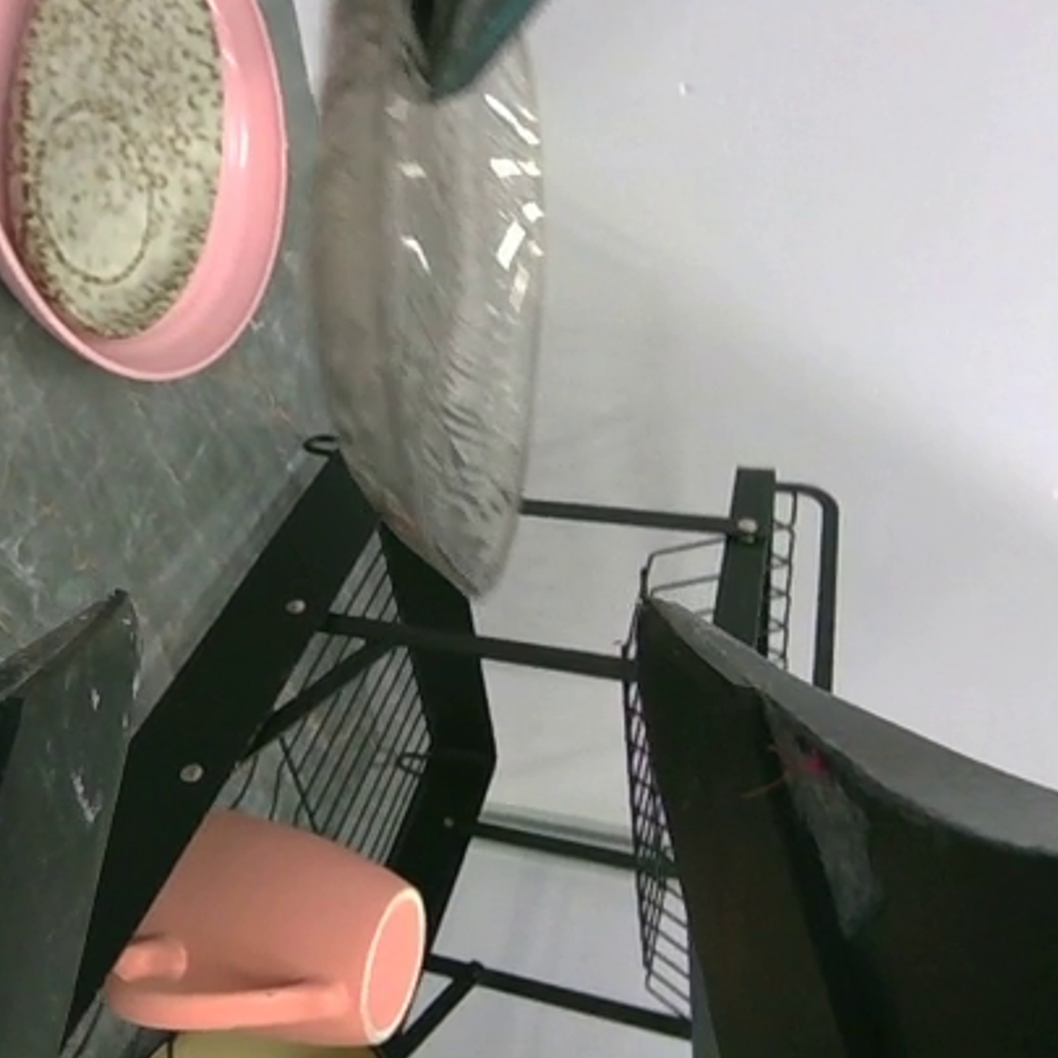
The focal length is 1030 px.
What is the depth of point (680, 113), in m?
0.531
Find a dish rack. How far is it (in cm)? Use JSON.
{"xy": [330, 737], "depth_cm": 61.6}
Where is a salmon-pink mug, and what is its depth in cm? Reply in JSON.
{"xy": [278, 933], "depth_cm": 38.5}
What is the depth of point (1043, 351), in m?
0.531
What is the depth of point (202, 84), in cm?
44.5
